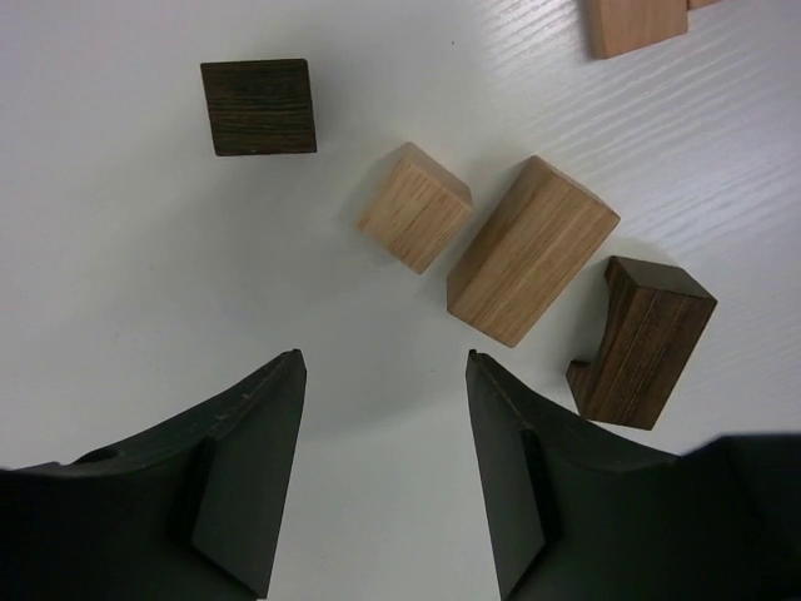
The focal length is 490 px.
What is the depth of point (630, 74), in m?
0.162
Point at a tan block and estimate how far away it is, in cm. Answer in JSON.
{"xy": [548, 224], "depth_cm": 15.8}
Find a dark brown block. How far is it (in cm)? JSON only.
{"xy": [259, 99], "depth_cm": 16.0}
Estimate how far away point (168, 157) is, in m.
0.188
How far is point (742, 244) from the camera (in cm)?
18.4
